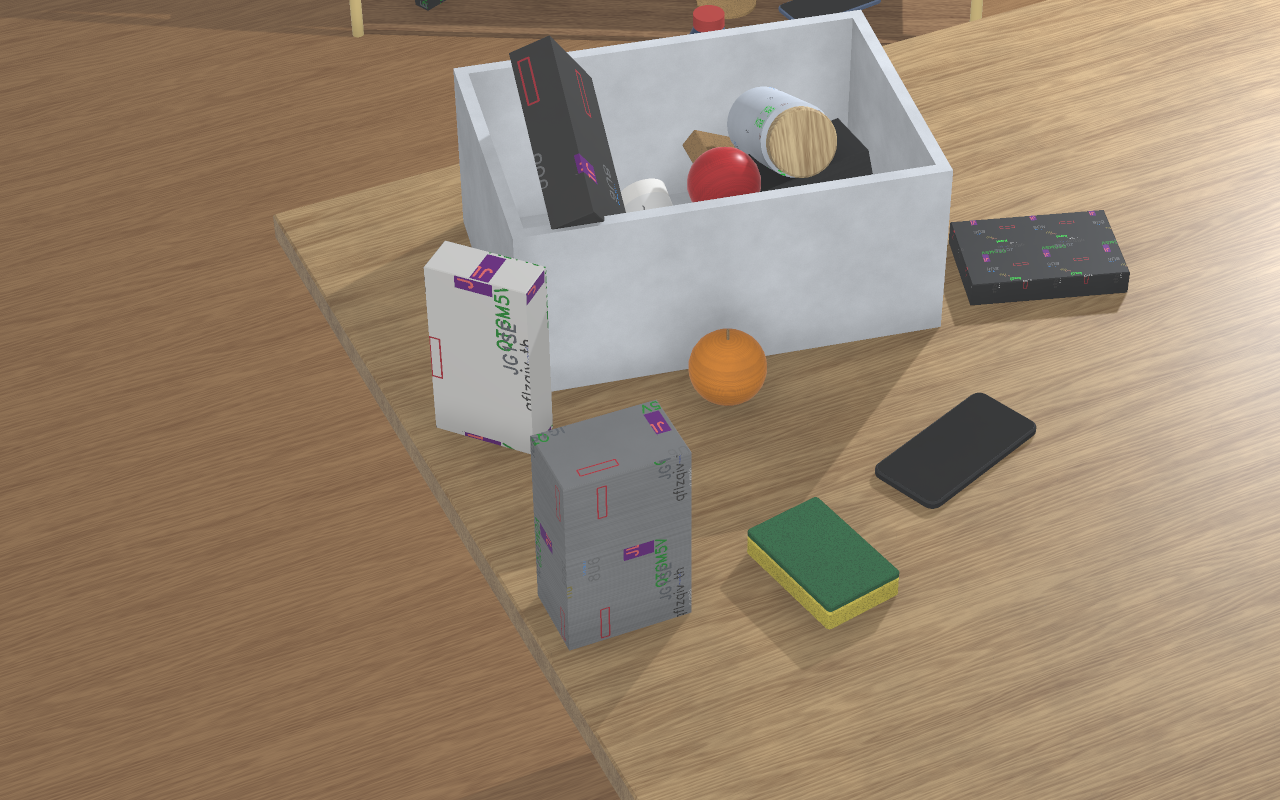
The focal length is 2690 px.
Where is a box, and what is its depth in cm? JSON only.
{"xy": [1038, 257], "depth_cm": 242.2}
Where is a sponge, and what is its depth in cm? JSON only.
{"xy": [822, 562], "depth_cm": 212.3}
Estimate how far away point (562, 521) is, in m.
2.003
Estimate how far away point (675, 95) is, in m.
2.465
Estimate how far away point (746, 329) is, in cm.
233.3
